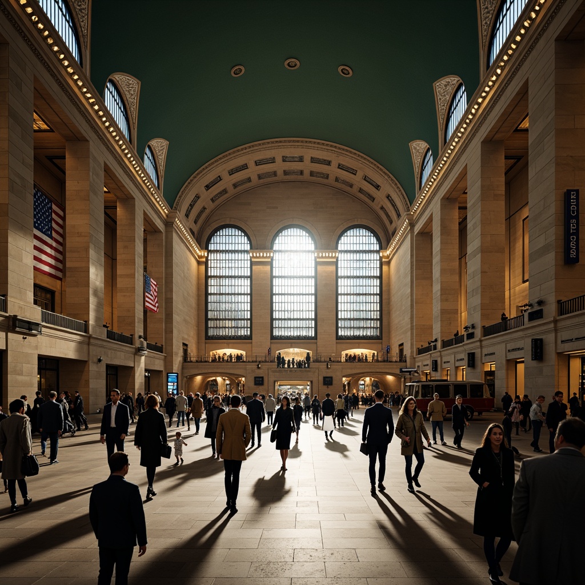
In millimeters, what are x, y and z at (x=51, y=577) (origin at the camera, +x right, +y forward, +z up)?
(-2175, 5234, -2572)

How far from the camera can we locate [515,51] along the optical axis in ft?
70.1

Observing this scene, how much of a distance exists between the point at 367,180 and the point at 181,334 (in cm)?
1960

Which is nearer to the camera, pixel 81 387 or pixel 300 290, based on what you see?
pixel 81 387

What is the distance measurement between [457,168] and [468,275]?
577 cm

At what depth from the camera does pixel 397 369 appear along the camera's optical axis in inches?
1838

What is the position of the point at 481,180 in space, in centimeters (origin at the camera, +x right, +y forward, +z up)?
(869, 2667, 517)

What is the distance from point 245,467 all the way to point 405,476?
343 centimetres

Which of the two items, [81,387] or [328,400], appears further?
[81,387]

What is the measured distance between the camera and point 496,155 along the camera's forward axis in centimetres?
2656

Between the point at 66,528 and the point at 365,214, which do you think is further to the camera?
the point at 365,214

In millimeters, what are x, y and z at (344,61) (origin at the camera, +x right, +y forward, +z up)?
(2934, 32531, 12939)

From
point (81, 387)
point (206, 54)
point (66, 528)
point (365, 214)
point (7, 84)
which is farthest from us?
point (365, 214)

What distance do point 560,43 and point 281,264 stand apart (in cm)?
3724

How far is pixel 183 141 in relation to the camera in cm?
3788

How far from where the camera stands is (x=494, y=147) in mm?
26516

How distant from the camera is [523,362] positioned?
2472cm

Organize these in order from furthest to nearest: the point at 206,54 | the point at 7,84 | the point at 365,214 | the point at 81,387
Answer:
1. the point at 365,214
2. the point at 206,54
3. the point at 81,387
4. the point at 7,84

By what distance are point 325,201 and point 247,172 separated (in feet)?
27.5

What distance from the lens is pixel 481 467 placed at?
511 cm

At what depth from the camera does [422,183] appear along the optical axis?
3884 cm

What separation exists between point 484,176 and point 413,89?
8167mm

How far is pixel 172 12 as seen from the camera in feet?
86.7
